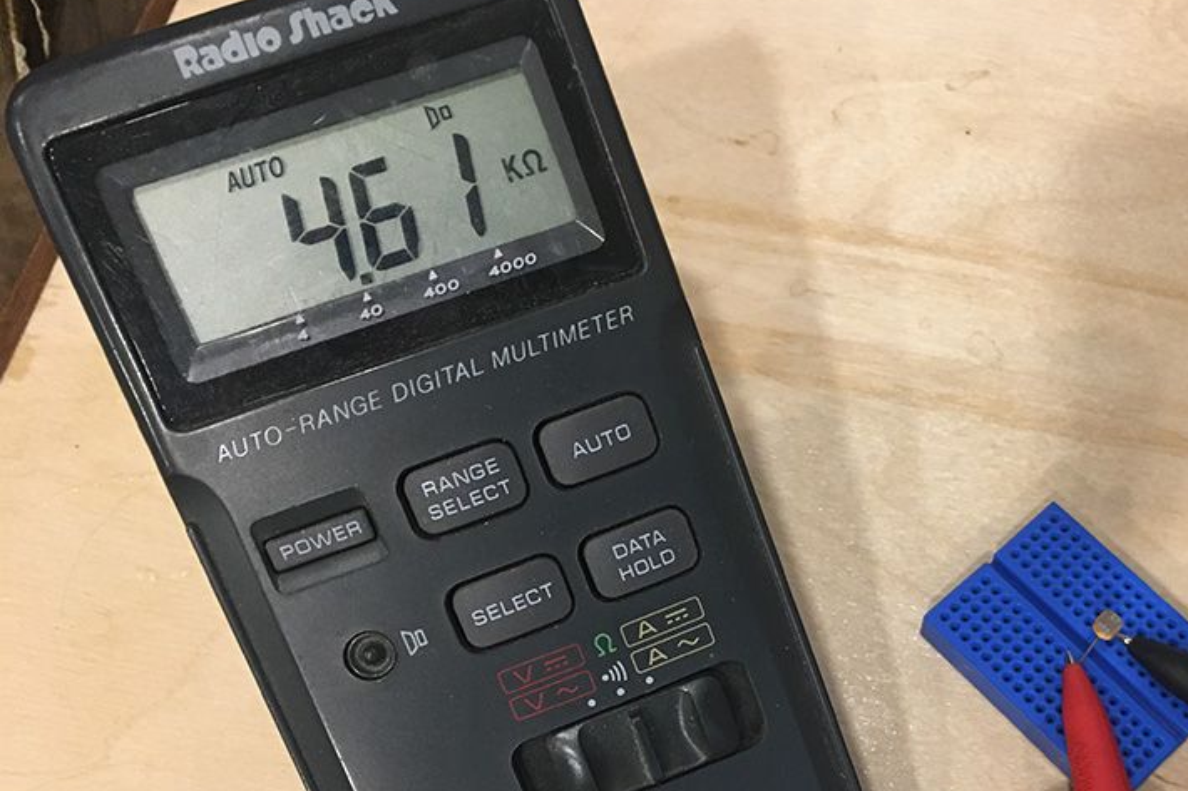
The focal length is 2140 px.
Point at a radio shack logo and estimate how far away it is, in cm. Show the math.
Pixel: (283, 35)
Edge pixels: (178, 66), (394, 0)
Size in pixels = sqrt((394 - 178)^2 + (66 - 0)^2) = 226 px
Real size ≈ 3.4 cm
Distance = focal length * real size / size in pixels = 2140 * 3.4 / 226 = 32.2 cm
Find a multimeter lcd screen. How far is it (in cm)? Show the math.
Pixel: (365, 206)
Edge pixels: (164, 270), (569, 142)
Size in pixels = sqrt((569 - 164)^2 + (270 - 142)^2) = 425 px
Real size ≈ 6.6 cm
Distance = focal length * real size / size in pixels = 2140 * 6.6 / 425 = 33.2 cm
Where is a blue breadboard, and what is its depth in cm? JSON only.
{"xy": [1058, 621], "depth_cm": 36.8}
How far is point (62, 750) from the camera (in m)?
0.367
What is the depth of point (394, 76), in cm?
33.0
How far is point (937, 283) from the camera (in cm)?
39.0
